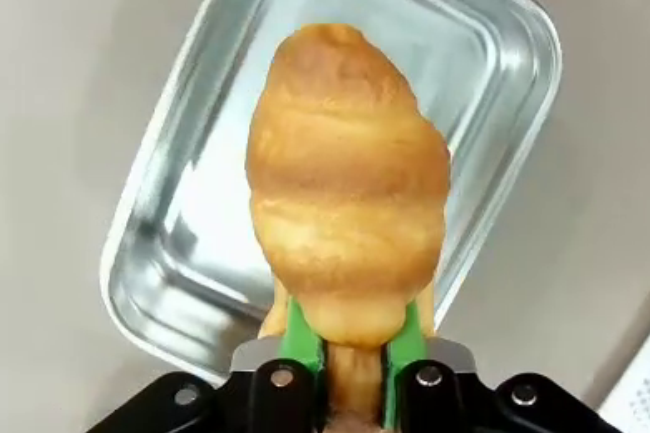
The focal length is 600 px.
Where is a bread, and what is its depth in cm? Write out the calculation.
Location: (348, 167)
Edge pixels: (270, 263), (436, 263)
Apparent size = 436 - 270 = 166 px
True size ≈ 3.4 cm
Depth = focal length * true size / apparent size = 600 * 3.4 / 166 = 12.3 cm
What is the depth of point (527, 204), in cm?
27.8
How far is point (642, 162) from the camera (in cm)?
27.7
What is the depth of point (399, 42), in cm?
25.6
